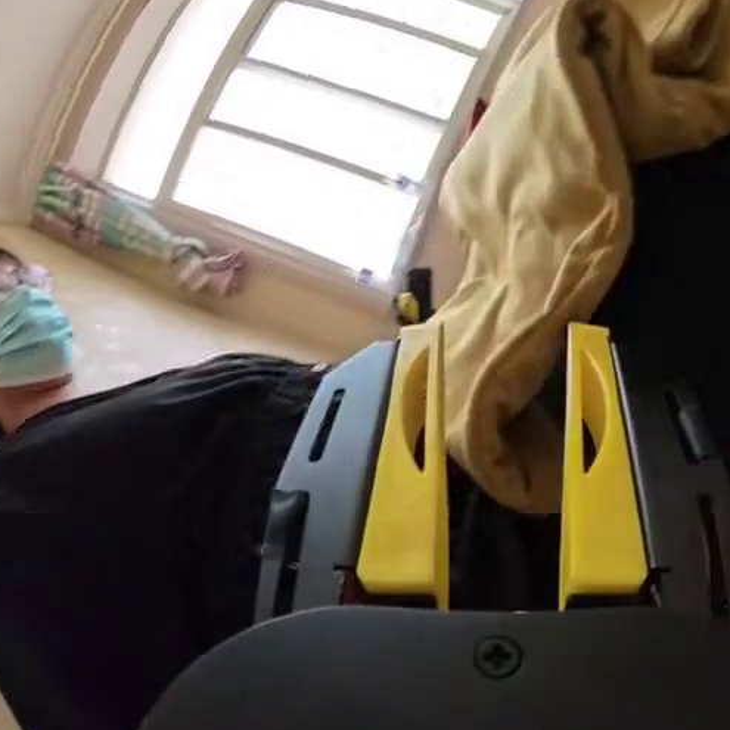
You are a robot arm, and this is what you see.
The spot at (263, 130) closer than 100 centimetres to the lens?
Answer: no
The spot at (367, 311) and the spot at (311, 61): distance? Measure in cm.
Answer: They're about 149.5 centimetres apart.
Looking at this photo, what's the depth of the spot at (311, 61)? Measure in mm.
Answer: I'd say 2004 millimetres.
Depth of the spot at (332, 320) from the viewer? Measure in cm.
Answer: About 198.2 centimetres from the camera.
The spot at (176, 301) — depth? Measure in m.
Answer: That's 1.994 metres.
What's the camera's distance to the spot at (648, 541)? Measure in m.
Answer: I'd say 0.054 metres.
